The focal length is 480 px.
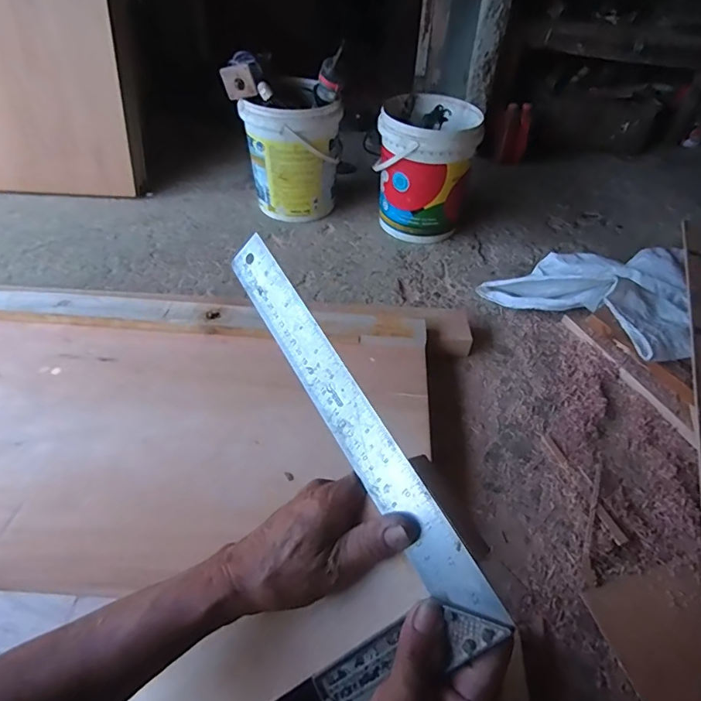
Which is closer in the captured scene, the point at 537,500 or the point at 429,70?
the point at 537,500

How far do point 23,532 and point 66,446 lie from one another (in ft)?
0.531

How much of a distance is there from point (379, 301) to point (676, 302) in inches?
30.55

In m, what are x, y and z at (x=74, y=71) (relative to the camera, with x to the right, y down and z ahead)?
(-0.876, -0.892, 1.577)

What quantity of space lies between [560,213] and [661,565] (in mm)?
1277

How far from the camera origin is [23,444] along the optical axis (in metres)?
0.931

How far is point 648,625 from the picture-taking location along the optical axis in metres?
0.772

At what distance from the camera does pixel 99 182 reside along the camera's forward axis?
1664 millimetres

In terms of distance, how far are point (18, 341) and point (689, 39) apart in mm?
2579

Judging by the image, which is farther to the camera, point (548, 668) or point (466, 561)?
point (548, 668)

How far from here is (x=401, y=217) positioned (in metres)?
1.497

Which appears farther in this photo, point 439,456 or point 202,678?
point 439,456

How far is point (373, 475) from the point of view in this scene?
13.43 inches

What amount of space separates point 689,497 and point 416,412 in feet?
1.847

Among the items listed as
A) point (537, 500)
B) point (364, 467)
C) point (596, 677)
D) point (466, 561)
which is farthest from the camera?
point (537, 500)

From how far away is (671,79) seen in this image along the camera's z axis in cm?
205.0

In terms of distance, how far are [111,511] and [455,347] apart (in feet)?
2.587

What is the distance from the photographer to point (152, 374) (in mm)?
1043

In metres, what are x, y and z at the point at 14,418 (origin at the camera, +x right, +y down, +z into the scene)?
(-0.645, 0.132, 0.965)

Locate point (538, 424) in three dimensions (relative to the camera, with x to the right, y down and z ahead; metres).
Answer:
(0.425, 0.166, 1.054)

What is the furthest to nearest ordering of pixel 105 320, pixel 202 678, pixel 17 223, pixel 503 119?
pixel 503 119 > pixel 17 223 > pixel 105 320 > pixel 202 678

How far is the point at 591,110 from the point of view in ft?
6.280

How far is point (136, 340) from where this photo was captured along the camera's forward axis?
43.85 inches
